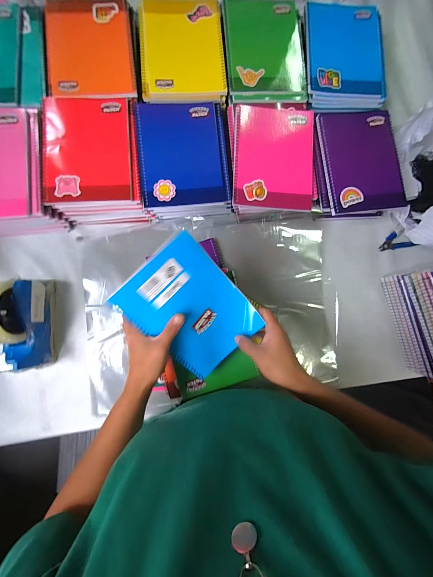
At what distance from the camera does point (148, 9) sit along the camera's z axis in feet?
1.47

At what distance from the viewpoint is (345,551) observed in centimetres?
13.9

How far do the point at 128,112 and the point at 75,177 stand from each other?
15.4 cm

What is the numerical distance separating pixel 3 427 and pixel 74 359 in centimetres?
17.0

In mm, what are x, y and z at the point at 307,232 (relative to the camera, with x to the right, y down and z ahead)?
(189, -115, 485)

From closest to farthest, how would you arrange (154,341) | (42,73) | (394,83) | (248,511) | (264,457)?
(248,511), (264,457), (154,341), (42,73), (394,83)

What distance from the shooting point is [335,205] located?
438 millimetres

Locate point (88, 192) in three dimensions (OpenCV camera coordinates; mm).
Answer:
(-225, -168, 411)

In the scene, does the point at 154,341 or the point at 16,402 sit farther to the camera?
the point at 16,402

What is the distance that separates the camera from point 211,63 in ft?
1.47

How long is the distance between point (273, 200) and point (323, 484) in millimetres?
403

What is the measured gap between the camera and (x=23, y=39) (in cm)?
42.7

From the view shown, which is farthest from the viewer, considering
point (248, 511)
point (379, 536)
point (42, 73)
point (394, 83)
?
point (394, 83)

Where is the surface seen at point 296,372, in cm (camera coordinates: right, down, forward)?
(10.8, 11.4, 31.7)

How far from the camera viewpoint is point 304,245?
1.609ft

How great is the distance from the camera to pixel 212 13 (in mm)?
453

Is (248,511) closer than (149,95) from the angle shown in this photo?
Yes

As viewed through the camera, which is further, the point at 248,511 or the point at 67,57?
the point at 67,57

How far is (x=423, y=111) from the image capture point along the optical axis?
0.47 metres

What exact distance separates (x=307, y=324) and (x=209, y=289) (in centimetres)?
24.5

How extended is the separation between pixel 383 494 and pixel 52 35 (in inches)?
31.47

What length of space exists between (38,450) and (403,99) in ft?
6.06

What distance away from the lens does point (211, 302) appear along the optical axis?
368 millimetres
